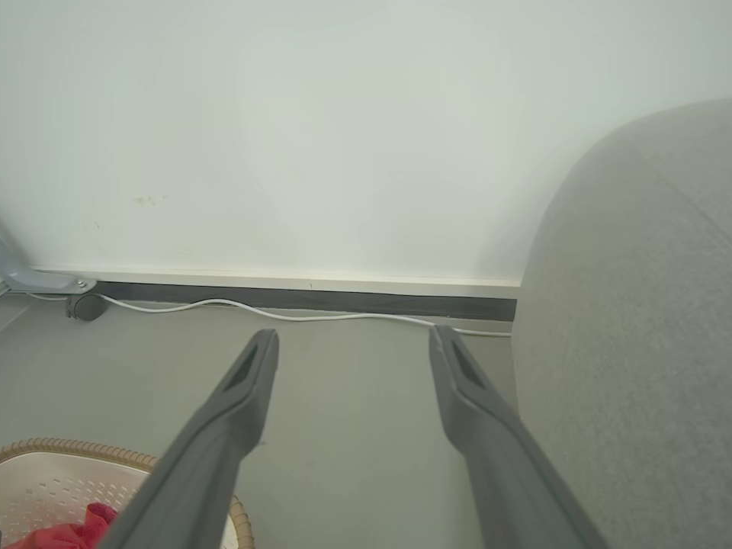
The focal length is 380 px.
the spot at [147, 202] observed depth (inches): 24
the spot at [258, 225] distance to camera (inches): 24
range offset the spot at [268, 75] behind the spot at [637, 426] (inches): 12
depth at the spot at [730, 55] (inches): 15
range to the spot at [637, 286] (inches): 7
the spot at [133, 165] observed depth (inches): 23
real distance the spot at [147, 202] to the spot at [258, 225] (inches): 8
